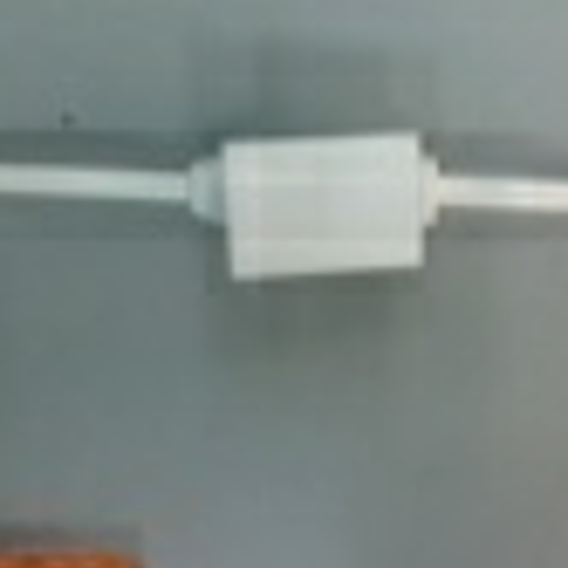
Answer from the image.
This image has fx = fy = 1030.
Q1. How distant is the surface at (420, 51) from the surface at (407, 441)?
(A) 10.1 cm (B) 6.0 cm (C) 3.6 cm (D) 17.0 cm
A1. A

Q2. Please report the distance between the lens and the surface at (10, 236).
(A) 39.2 cm (B) 18.5 cm (C) 26.9 cm
A2. C

Q3. how far away is the surface at (119, 92) from the camera in this shot
(A) 12.9 cm (B) 6.6 cm (C) 3.4 cm (D) 25.3 cm
A3. D

